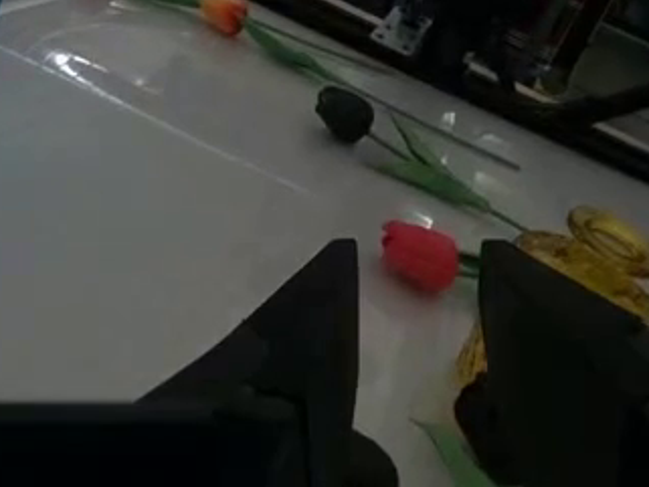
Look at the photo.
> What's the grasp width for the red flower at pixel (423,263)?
3.1 cm
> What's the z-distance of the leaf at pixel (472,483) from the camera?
25.0 cm
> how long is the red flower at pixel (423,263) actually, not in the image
4.4 cm
